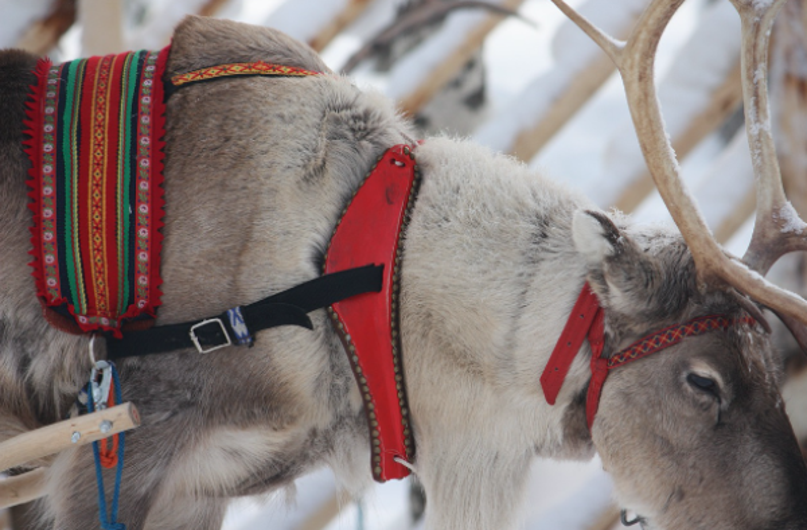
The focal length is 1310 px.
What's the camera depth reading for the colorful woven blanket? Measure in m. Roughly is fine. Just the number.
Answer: 1.4
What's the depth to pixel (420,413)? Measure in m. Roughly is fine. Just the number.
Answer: 1.5
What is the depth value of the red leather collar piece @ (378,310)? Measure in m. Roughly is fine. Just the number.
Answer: 1.4
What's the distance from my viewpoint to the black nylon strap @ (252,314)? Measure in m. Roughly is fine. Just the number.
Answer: 1.4
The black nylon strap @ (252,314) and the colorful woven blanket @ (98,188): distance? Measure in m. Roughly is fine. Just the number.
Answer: 0.2
